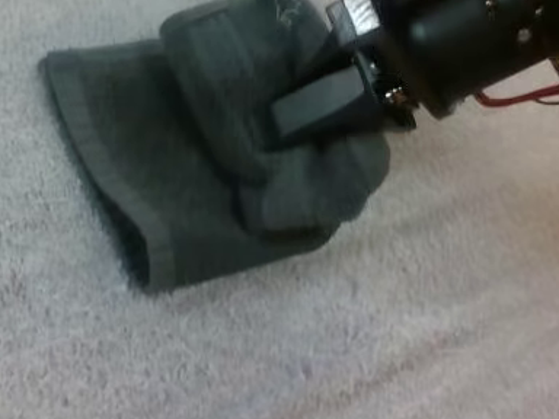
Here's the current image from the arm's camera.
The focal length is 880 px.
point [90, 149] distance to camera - 42.5 cm
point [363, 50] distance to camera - 38.7 cm
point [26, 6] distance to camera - 45.9 cm
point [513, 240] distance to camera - 56.2 cm
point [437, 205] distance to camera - 55.6 cm
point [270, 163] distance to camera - 42.7 cm
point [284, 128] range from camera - 42.4 cm
